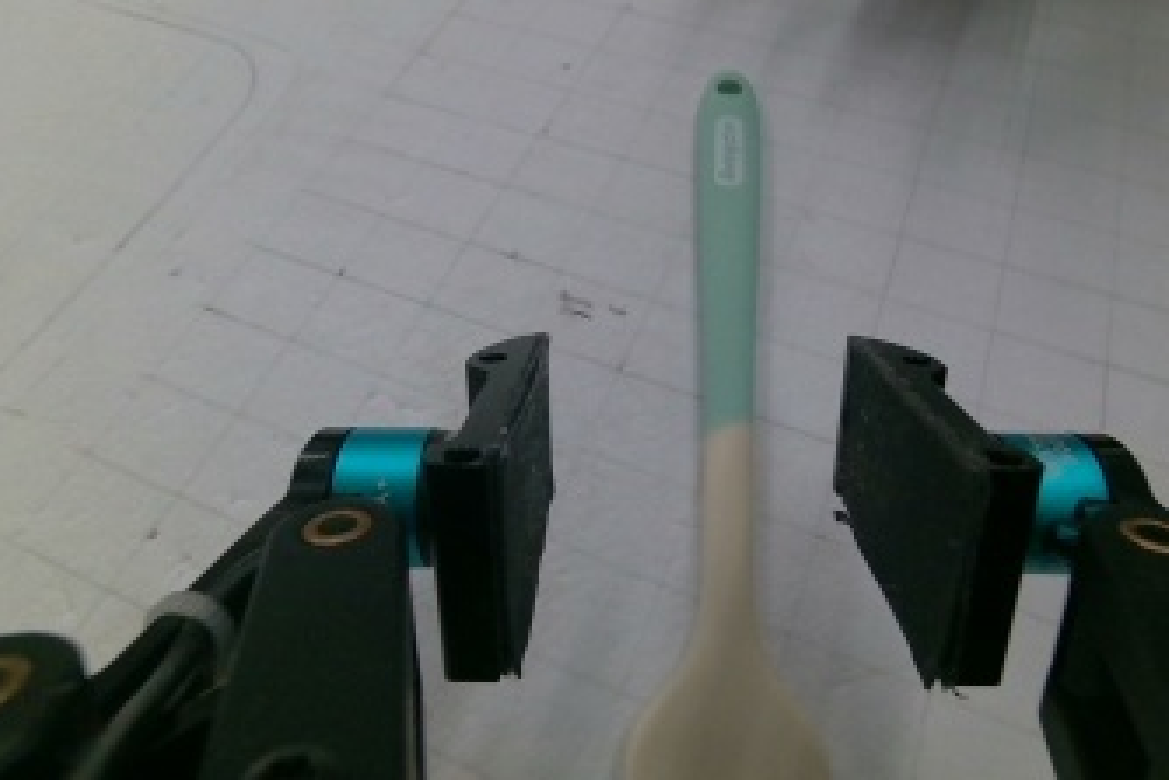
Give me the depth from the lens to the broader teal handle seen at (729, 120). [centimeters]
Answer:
The z-distance from the camera to the broader teal handle seen at (729, 120) is 20.0 cm.
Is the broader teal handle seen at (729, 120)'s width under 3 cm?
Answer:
Yes.
